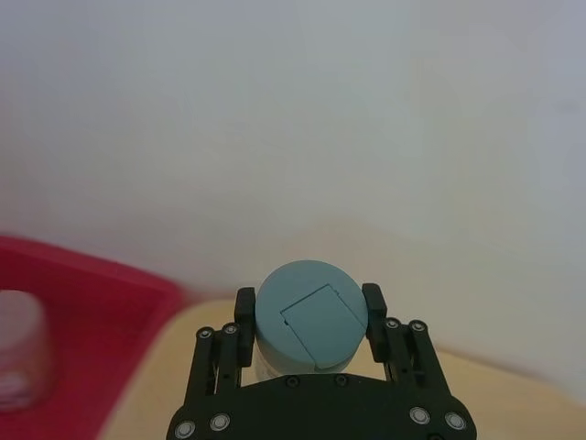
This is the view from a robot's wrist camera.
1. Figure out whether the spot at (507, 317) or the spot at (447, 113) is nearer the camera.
The spot at (447, 113)
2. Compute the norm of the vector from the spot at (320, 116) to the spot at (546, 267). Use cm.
18.5cm
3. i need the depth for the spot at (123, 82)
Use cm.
21.0cm
